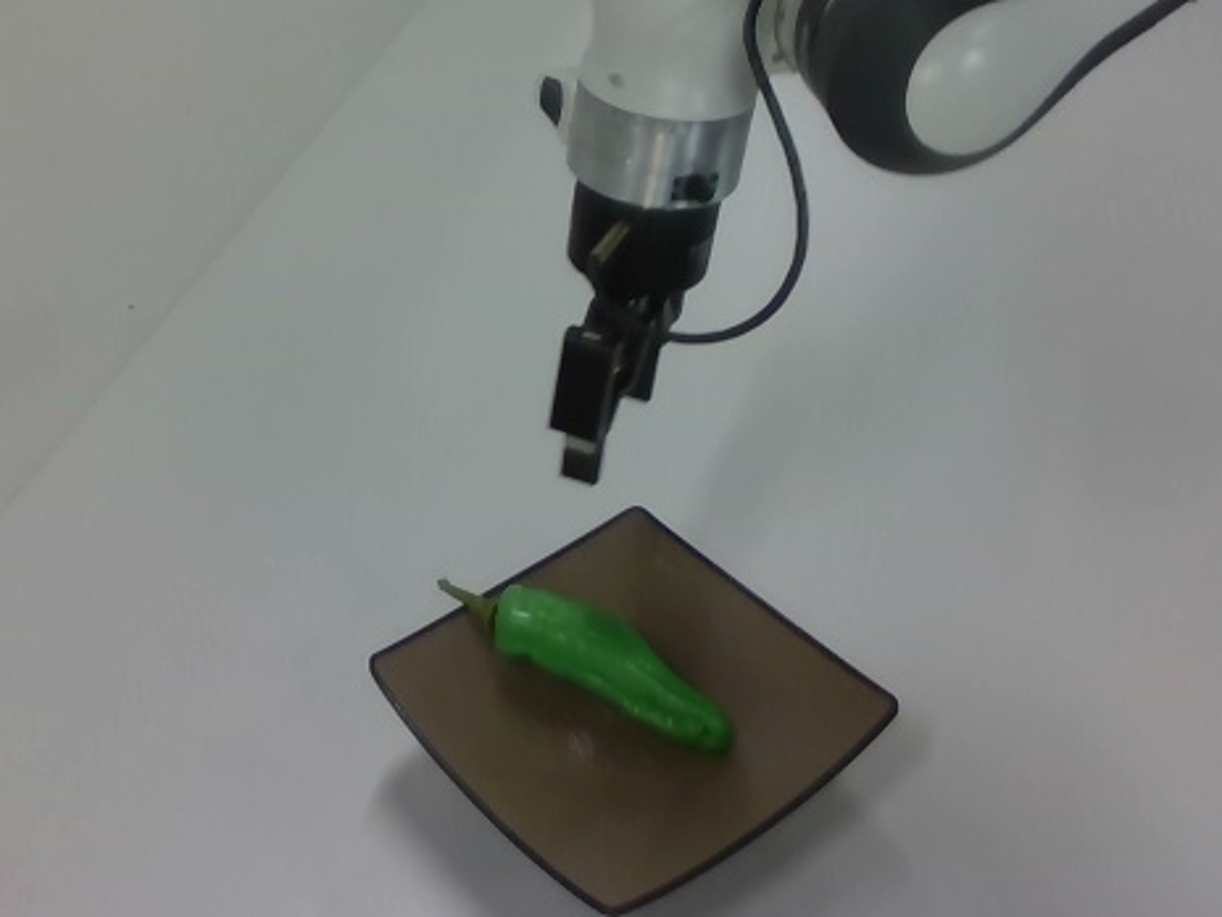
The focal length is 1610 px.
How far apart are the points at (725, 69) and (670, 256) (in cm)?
10.2
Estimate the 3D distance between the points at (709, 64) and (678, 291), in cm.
12.6
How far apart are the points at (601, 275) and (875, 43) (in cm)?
19.6
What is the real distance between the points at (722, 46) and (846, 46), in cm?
6.7
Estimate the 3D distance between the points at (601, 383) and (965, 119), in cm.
22.1
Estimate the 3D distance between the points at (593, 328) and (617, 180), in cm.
8.1
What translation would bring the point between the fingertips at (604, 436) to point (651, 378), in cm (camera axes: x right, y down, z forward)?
3.0, -3.2, 2.0
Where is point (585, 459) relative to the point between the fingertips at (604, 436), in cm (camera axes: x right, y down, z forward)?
-1.6, 0.9, -5.9
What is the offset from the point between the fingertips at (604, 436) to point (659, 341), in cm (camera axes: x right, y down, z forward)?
3.2, -5.3, 0.3
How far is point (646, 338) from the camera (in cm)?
83.3
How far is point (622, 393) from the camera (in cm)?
83.2
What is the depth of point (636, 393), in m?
0.933
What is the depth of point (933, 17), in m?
0.655
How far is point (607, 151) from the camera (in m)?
0.769
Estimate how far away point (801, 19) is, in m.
0.722
